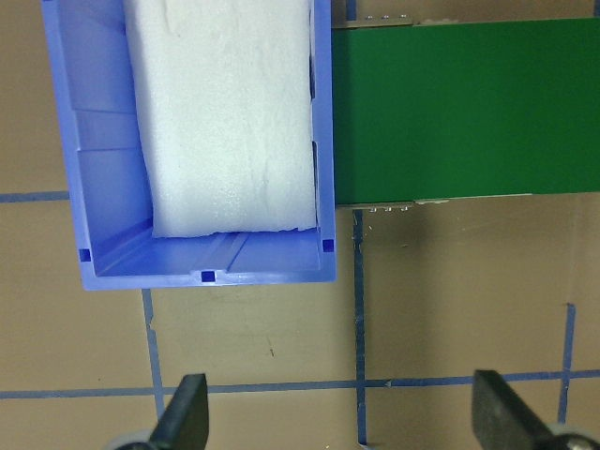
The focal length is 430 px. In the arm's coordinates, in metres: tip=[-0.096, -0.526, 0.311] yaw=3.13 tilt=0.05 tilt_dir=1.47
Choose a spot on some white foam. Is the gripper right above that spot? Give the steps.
White foam: pixel (221, 77)
Where the gripper would land: (321, 262)
Gap right in the picture ≈ -0.088 m
Gap up in the picture ≈ 0.157 m
Picture right, in the arm's axes = (cos(yaw), sin(yaw)) = (cos(3.13), sin(3.13)) = (-1.000, 0.012)
Picture up, in the arm's axes = (-sin(yaw), cos(yaw)) = (-0.012, -1.000)
Move = gap right · picture right + gap up · picture up = -0.088 · (-1.000, 0.012) + 0.157 · (-0.012, -1.000) = (0.086, -0.158) m
Goal = tip + move = (-0.096, -0.526) + (0.086, -0.158) = (-0.010, -0.684) m
Length of the move = √(0.086² + (-0.158)²) = 0.180 m
Lined up (within 0.02 m)? 0.180 ≥ 0.02, so no
